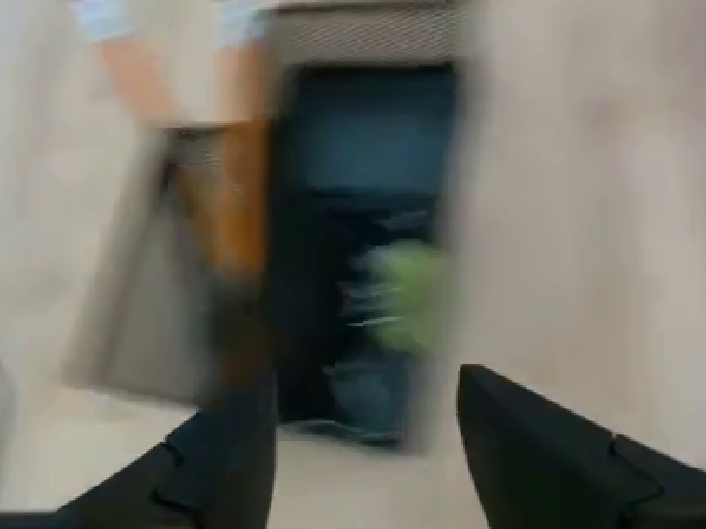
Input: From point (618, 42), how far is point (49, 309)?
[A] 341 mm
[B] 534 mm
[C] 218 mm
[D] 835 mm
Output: [A]
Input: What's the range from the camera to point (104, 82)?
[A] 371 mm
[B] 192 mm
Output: [A]
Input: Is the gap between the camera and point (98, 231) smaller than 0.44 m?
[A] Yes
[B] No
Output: [A]
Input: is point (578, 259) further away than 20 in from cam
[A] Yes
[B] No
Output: [B]
